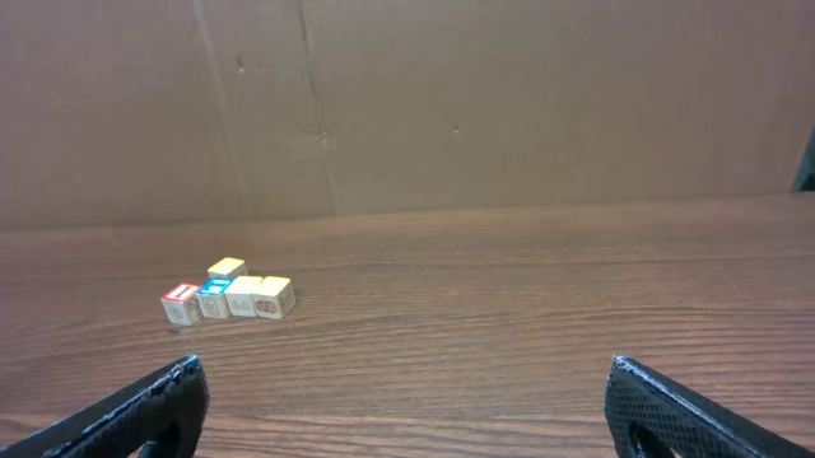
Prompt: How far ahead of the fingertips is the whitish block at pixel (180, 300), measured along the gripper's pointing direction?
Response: 27.2cm

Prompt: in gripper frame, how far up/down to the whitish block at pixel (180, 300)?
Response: 16.8cm down

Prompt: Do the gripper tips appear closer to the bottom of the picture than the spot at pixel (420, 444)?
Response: No

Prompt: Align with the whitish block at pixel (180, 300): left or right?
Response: Left

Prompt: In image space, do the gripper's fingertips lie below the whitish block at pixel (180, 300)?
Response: Yes

